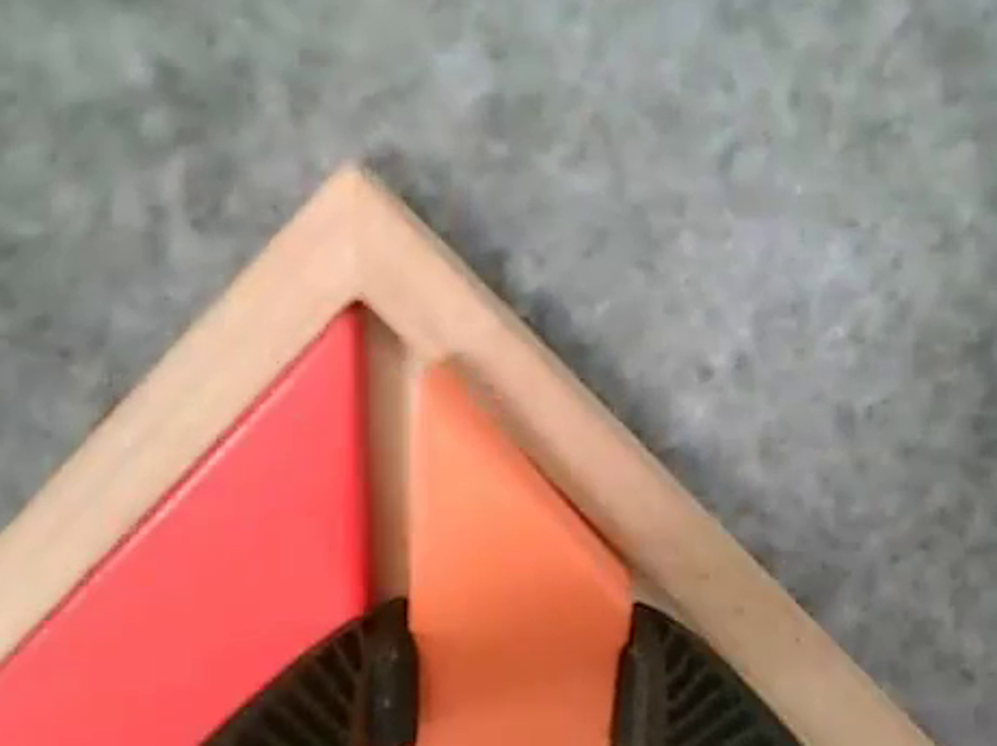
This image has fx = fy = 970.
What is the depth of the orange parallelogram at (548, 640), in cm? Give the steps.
True size ≈ 2.5 cm
Endpoints: (416, 640), (626, 640)
Size in pixels = 626 − 416 = 210 px
Depth = focal length × true size / size in pixels = 970 × 2.5 / 210 = 11.5 cm
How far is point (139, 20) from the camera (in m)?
0.107
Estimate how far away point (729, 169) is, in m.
0.115
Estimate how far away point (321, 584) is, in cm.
12.0
